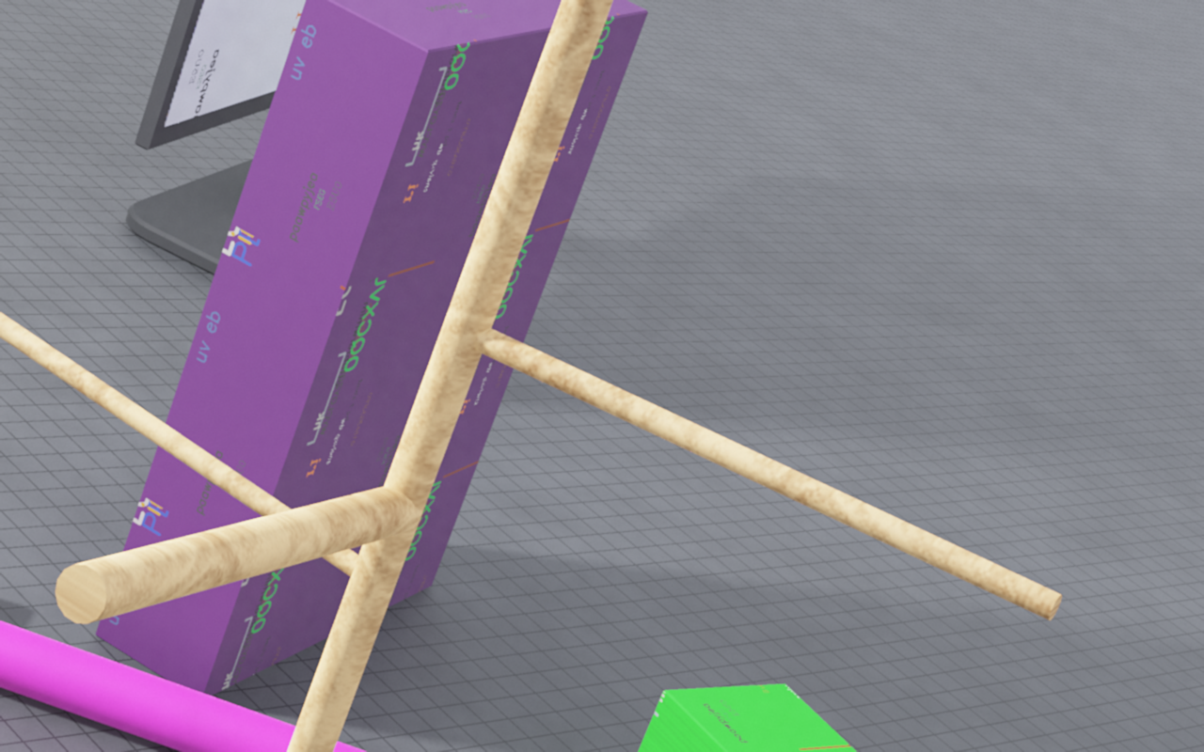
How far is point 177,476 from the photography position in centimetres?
122.3

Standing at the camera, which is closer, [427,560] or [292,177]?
[292,177]

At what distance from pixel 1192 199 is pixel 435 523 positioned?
136.5cm

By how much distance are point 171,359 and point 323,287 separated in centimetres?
38.3

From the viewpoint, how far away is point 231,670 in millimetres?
1252

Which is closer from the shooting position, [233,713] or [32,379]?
[233,713]

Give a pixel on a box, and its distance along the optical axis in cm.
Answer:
[355,301], 118.2 cm

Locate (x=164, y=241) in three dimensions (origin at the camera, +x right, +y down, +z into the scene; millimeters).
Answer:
(-245, -76, 1663)

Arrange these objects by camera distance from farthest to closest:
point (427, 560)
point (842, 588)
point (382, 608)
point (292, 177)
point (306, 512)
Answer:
point (842, 588)
point (427, 560)
point (292, 177)
point (382, 608)
point (306, 512)

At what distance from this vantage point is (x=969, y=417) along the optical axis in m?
1.884

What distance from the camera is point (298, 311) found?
1.181 m

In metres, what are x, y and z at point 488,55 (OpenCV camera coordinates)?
(-0.045, -0.127, 1.181)

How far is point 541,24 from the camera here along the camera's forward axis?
48.04 inches

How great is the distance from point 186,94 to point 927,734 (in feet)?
1.578

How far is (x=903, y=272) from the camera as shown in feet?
6.919

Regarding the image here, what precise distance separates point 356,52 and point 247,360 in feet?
0.451

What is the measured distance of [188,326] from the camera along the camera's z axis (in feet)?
5.196

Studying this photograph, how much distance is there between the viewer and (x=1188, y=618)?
5.604 ft
